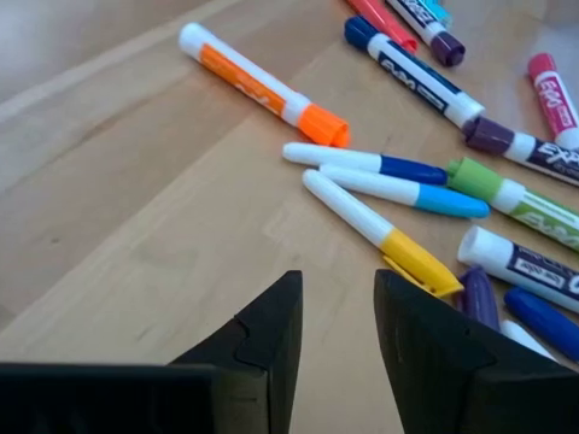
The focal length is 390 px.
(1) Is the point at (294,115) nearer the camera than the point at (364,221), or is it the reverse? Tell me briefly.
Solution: Should be the point at (364,221).
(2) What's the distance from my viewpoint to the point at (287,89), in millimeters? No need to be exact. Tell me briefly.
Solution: About 225 mm.
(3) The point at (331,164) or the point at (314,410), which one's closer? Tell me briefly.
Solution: Closer: the point at (314,410)
